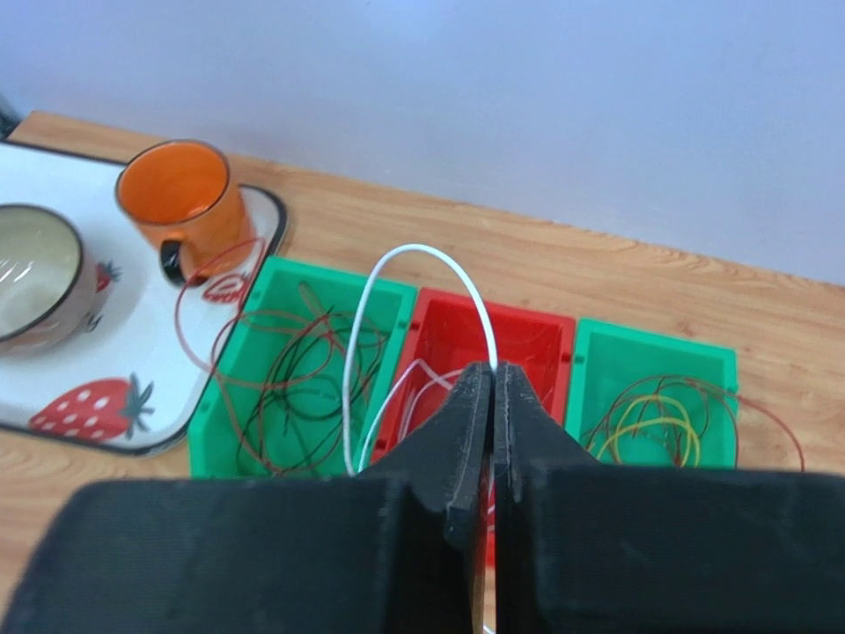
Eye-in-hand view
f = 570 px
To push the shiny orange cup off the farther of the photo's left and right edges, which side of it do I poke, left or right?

left

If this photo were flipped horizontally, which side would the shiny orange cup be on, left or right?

right

